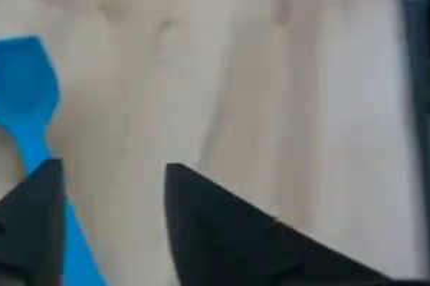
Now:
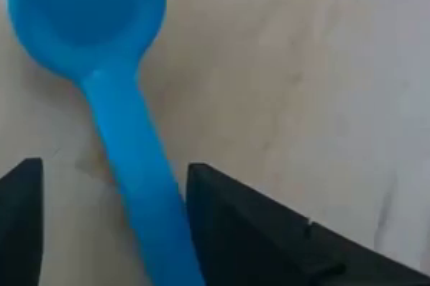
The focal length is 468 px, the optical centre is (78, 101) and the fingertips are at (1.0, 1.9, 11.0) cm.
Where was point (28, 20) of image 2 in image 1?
out of view
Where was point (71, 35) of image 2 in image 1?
[12, 108]
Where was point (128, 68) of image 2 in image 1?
[38, 128]
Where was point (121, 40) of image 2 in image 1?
[35, 114]
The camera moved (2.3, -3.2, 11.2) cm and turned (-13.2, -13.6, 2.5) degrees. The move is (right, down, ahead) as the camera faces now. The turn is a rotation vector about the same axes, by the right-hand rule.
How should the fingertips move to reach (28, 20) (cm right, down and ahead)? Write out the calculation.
Same point in image 1: out of view, so can't triangulate
Depth ≈ 11.7 cm
Right of the camera = (x - centre x) * depth / focal length = (28 - 78) * 11.7 / 468 = -1.2 cm
Down from the camera = (y - centre y) * depth / focal length = (20 - 101) * 11.7 / 468 = -2.0 cm
From the fingertips = (right, down, depth) - fingertips = (-1.2, -2.0, 11.7) - (1.0, 1.9, 11.0) = (-2.2, -3.9, 0.7) cm
Would closing now pinch that exact spot? no
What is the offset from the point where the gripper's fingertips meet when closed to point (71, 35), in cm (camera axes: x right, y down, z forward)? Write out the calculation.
Same point in image 1: (12, 108)
Lens distortion: small
Without the rotation = (12, 108) rotated by (13.2, 13.6, -2.5) degrees = (122, -1)
Parallax in x = 122 - 71 = 51 px
Pixels from centre = 122 - 78 = 44 px
Depth = (focal length * move right - pixels from centre * move ahead) / parallax = (468 * 2.3 - 44 * 11.2) / 51 = (1076.4 - 492.8) / 51 = 583.6 / 51 = 11.4 cm
Right of the camera = (x - centre x) * depth / focal length = (71 - 78) * 11.4 / 468 = -0.2 cm
Down from the camera = (y - centre y) * depth / focal length = (35 - 101) * 11.4 / 468 = -1.6 cm
From the fingertips = (right, down, depth) - fingertips = (-0.2, -1.6, 11.4) - (1.0, 1.9, 11.0) = (-1.2, -3.5, 0.4) cm
Would closing now pinch that exact spot? no
